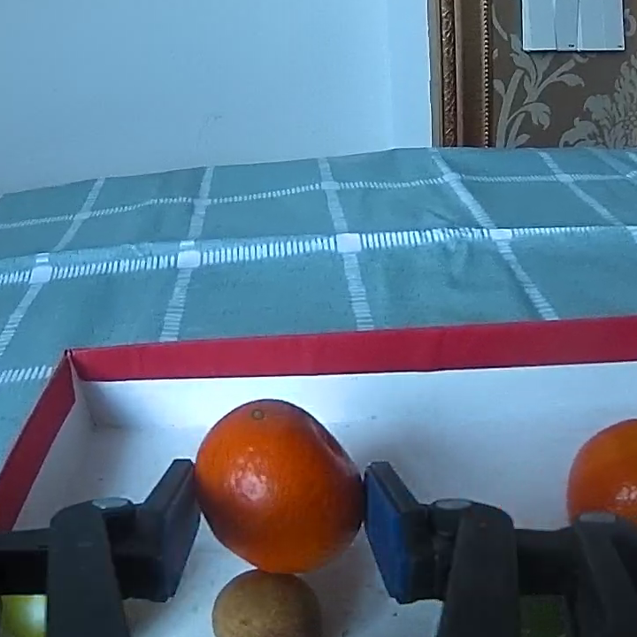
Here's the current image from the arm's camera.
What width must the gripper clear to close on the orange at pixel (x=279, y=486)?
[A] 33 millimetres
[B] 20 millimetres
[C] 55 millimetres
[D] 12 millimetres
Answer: [A] 33 millimetres
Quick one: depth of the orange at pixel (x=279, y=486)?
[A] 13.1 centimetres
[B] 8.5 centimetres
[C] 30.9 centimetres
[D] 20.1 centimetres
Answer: [A] 13.1 centimetres
